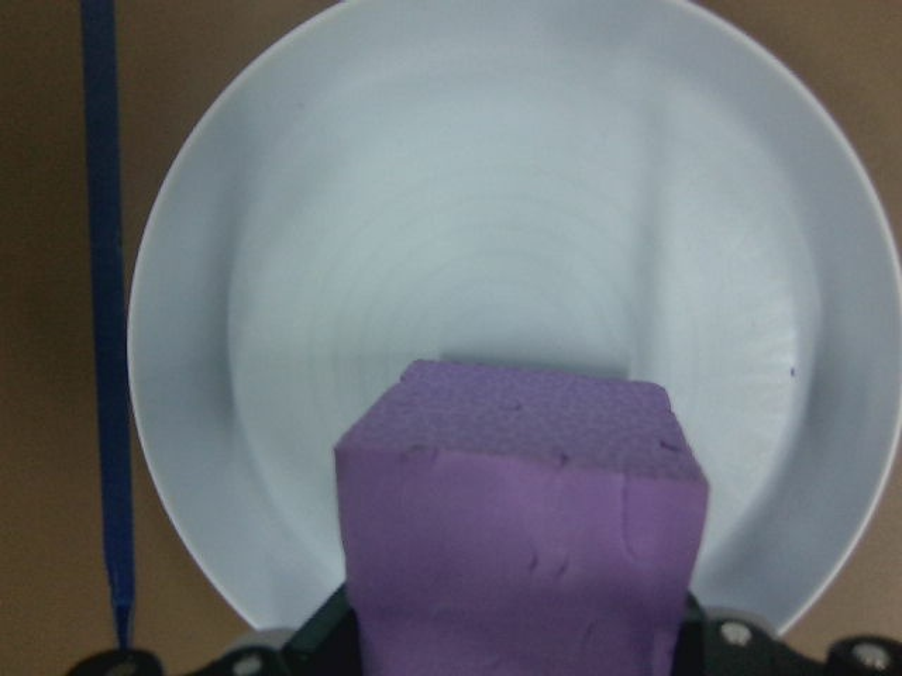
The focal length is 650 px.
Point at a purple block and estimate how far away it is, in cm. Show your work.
Location: (520, 551)
Endpoints: (340, 518), (705, 518)
Apparent span = 705 - 340 = 365 px
True span ≈ 6.3 cm
Distance = focal length * true span / apparent span = 650 * 6.3 / 365 = 11.2 cm
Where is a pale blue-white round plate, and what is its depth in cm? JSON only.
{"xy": [423, 213], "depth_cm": 16.9}
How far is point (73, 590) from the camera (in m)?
0.20
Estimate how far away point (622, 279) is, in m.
0.17
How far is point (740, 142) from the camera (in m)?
0.15
